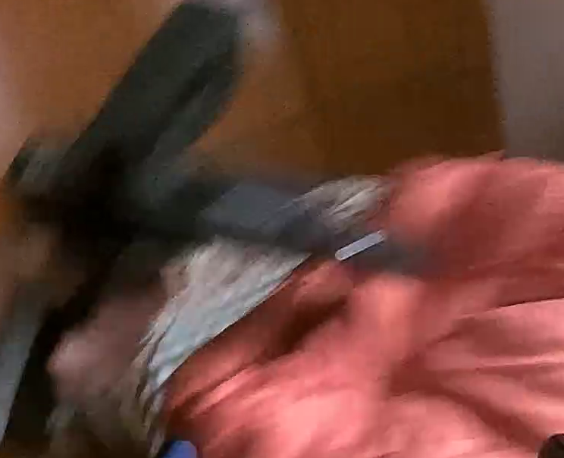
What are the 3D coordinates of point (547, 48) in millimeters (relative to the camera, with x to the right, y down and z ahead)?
(794, -614, 1241)

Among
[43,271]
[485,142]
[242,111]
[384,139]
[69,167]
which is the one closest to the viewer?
[69,167]

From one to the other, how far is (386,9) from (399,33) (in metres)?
0.080

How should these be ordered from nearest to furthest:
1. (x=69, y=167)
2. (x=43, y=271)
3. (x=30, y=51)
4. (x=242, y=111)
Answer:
1. (x=69, y=167)
2. (x=43, y=271)
3. (x=30, y=51)
4. (x=242, y=111)

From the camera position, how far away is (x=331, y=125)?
45.46 inches

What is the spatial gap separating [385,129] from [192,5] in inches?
45.78

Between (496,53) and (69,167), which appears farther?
(496,53)

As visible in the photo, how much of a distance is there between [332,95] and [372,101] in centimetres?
13.3

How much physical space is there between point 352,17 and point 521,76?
64.4cm

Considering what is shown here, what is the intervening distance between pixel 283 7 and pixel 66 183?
1.061 m

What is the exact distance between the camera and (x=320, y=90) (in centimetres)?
112.0

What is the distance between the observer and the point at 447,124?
4.541 feet

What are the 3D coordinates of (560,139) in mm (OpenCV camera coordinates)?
(872, -329, 1308)

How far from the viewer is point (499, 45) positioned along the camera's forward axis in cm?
139.0

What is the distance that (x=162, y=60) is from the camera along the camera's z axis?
0.142 metres

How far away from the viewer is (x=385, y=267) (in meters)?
0.178

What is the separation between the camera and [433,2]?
125.3 centimetres

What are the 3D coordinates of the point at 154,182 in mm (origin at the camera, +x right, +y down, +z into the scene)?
(-35, -14, 126)

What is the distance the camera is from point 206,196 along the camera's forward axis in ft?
0.424

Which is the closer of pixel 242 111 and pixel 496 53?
pixel 242 111

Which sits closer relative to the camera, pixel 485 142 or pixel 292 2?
pixel 292 2

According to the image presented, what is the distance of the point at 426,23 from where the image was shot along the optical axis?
49.29 inches

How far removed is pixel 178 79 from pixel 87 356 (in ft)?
0.328
